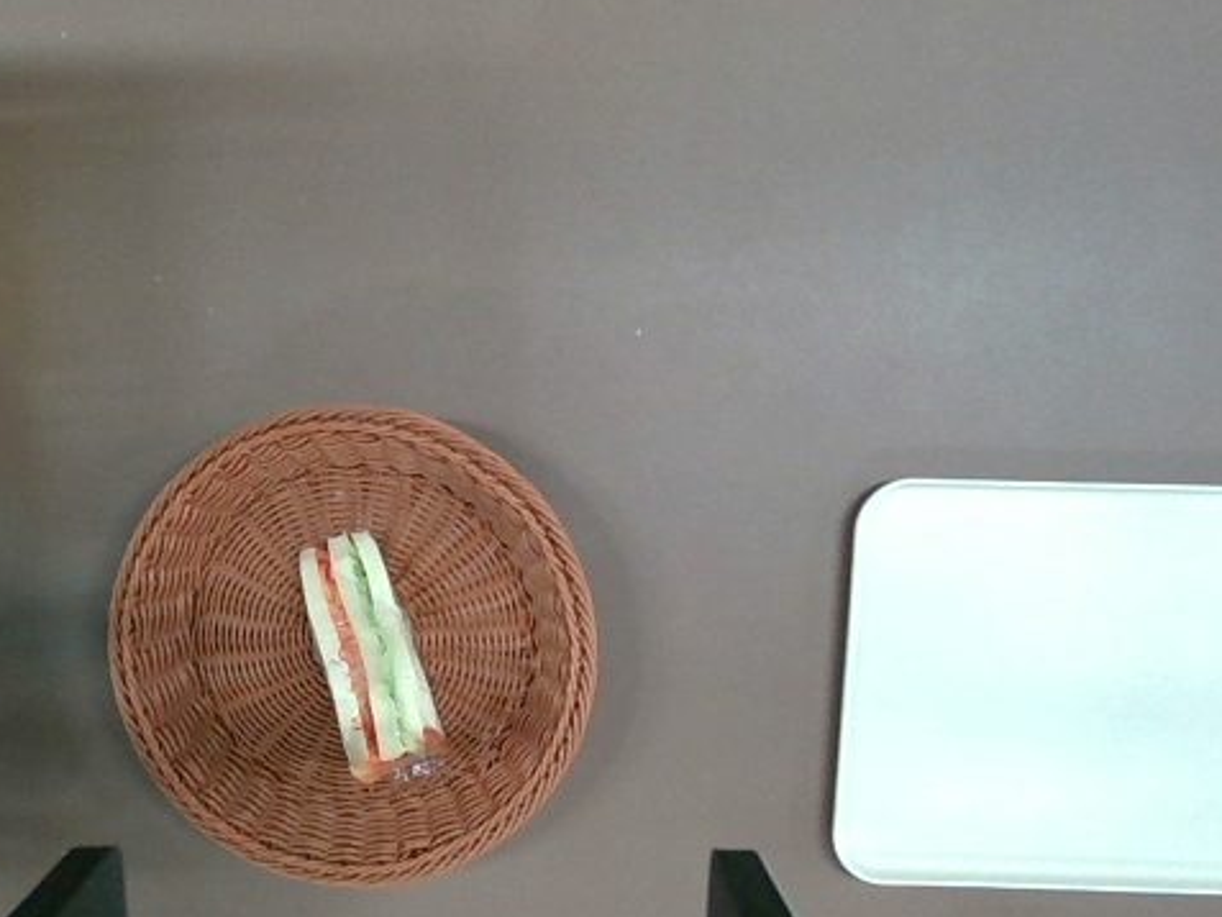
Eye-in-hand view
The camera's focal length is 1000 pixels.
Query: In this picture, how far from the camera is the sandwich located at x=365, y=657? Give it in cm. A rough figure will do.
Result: 55
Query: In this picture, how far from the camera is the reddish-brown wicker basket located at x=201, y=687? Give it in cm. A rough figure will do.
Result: 64
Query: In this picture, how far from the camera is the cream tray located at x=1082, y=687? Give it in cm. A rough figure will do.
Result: 63
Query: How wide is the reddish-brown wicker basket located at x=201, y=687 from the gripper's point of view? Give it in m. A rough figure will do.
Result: 0.29
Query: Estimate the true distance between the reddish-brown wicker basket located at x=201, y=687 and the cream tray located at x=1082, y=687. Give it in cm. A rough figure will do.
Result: 56
